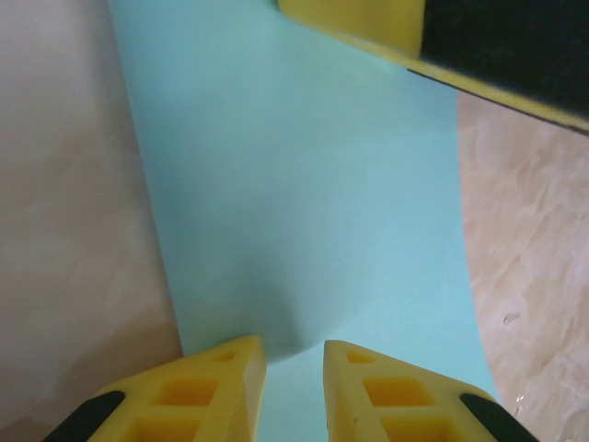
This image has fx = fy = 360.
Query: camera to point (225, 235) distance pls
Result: It's 80 mm away.
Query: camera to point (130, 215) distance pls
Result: Point (130, 215) sits about 69 mm away.
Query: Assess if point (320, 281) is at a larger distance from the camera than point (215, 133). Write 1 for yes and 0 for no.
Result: 1
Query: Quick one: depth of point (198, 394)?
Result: 72 mm from the camera.
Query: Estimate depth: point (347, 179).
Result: 94 mm from the camera.
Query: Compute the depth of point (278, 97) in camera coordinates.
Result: Its depth is about 79 mm.
